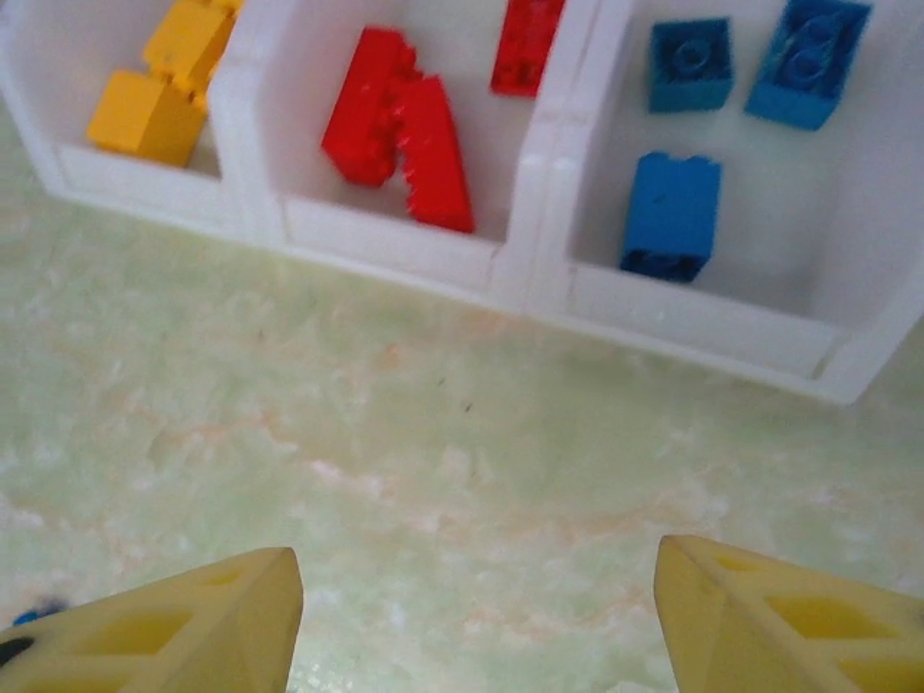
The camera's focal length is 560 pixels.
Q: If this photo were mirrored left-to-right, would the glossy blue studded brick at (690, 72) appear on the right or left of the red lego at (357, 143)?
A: left
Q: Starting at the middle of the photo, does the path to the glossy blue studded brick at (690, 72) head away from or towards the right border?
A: towards
